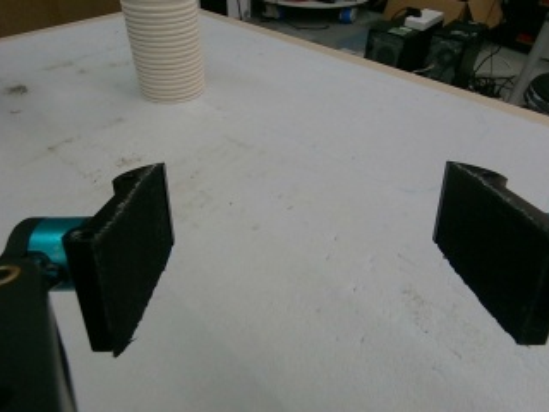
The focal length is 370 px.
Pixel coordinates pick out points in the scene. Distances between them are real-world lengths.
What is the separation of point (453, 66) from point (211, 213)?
63.60 inches

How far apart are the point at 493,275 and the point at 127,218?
0.284 ft

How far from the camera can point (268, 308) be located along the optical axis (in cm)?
21.4

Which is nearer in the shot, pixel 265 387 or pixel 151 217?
pixel 151 217

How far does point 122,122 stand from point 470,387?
1.150ft

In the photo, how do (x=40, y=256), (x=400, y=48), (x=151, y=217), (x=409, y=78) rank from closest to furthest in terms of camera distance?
(x=40, y=256) < (x=151, y=217) < (x=409, y=78) < (x=400, y=48)

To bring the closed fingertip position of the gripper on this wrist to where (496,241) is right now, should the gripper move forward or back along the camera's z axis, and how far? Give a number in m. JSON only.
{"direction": "back", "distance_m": 0.026}

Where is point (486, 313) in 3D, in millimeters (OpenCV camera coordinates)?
(123, 62, 215)

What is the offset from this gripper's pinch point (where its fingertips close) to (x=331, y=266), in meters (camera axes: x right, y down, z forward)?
(0.028, 0.032, 0.125)

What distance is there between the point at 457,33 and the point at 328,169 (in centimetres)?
158.3

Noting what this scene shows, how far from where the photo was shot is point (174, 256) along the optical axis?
241 mm

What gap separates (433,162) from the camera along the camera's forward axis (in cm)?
32.8

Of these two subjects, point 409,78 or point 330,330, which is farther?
point 409,78

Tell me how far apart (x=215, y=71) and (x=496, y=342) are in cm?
40.4

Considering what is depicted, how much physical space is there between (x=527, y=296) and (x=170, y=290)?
0.187 metres

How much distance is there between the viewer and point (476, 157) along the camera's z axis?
335 millimetres

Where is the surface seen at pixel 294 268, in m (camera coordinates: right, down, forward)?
(0.012, 0.039, 0.236)

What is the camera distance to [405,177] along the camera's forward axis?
1.016 feet

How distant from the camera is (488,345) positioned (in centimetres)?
20.1

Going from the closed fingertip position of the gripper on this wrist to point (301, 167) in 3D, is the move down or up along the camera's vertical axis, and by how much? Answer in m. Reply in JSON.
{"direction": "up", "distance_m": 0.039}

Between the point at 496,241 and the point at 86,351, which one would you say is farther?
the point at 86,351

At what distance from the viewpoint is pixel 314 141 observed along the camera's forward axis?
1.135ft

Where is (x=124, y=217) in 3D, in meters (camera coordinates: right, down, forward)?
(-0.034, 0.002, 0.083)

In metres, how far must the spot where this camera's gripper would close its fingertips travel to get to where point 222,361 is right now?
0.113

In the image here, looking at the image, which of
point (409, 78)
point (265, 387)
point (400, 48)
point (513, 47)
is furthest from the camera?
point (513, 47)

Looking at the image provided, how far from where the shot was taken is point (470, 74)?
5.672ft

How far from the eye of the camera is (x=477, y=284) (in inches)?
3.72
